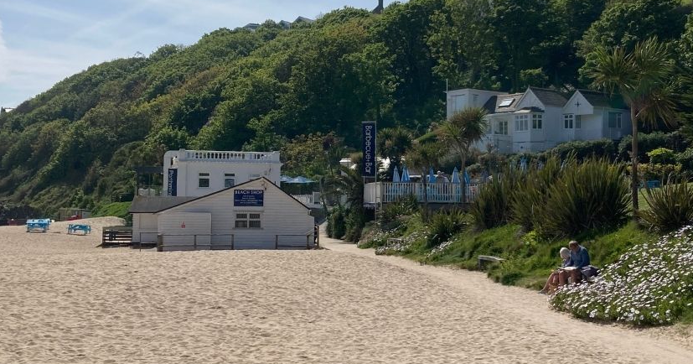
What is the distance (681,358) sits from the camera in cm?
1161

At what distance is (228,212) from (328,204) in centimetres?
1808

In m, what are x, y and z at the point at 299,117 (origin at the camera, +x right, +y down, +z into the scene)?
(-4.76, -6.49, 79.16)

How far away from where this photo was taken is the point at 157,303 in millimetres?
16209

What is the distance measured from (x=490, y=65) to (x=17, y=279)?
61.2 meters

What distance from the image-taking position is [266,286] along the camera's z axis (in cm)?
1912

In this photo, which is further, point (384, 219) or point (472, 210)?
point (384, 219)

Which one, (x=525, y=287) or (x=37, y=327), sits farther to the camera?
(x=525, y=287)

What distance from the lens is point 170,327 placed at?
13911 mm

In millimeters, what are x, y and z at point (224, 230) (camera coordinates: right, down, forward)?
(-5571, 2194, 35508)

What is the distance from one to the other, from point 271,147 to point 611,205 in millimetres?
56403

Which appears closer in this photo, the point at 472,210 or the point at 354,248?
the point at 472,210

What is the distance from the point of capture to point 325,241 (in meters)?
39.1

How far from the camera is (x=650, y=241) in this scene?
58.5 feet

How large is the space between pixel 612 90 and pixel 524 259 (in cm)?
548

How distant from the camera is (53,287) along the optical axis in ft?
57.3

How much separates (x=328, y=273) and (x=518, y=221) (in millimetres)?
6192

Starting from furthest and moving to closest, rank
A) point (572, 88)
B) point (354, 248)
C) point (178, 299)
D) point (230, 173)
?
point (572, 88) > point (230, 173) > point (354, 248) > point (178, 299)

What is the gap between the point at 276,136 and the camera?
77.9 metres

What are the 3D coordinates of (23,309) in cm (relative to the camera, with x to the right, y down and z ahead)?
(-607, 240, 1463)

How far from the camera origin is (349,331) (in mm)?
13972

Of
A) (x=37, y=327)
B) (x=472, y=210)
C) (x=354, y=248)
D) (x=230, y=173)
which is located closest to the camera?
(x=37, y=327)

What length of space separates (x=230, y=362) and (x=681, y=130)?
2986 cm
